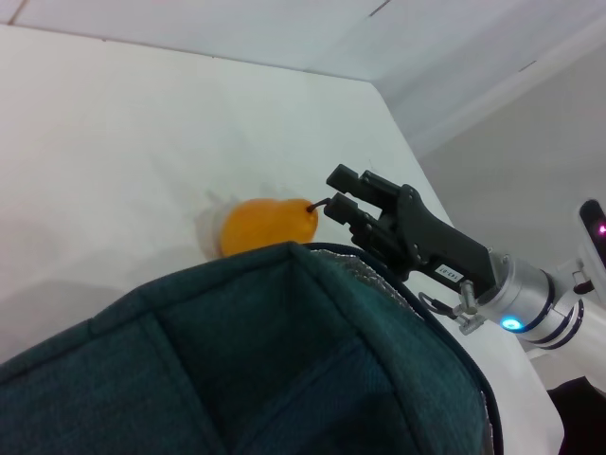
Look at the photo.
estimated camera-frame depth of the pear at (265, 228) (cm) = 42
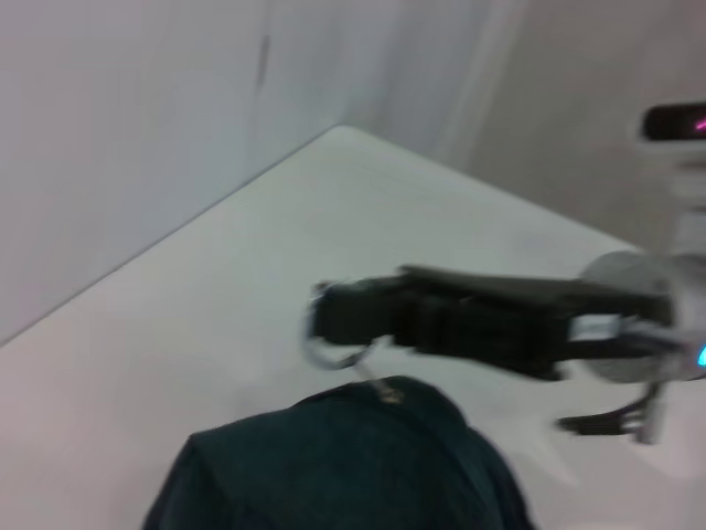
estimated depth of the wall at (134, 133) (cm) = 47
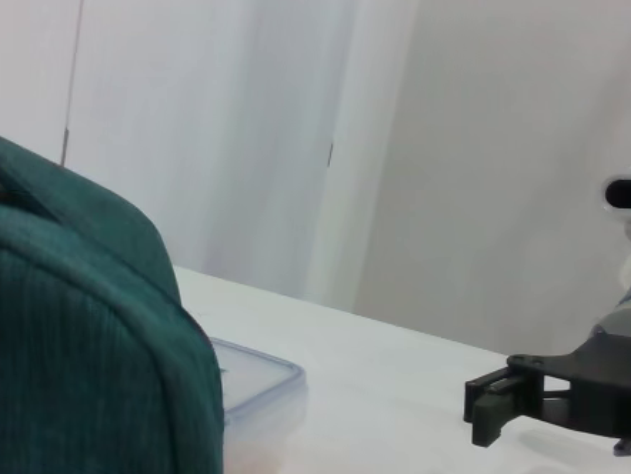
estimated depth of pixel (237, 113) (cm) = 106
